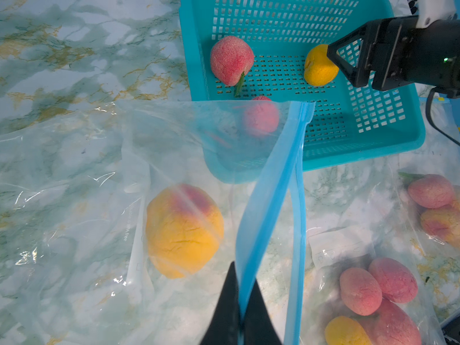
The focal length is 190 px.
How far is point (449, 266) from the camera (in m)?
0.420
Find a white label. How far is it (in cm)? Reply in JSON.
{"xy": [343, 243], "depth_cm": 35.9}
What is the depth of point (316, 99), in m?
0.386
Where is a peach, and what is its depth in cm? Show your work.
Position in the image: (360, 290)
Opposite edges: (343, 302), (375, 279)
Apparent span = sqrt((375 - 343)^2 + (302 - 279)^2) = 39 px
Actual span ≈ 6.1 cm
Depth = focal length * actual span / apparent span = 190 * 6.1 / 39 = 29.7 cm
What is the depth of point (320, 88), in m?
0.394
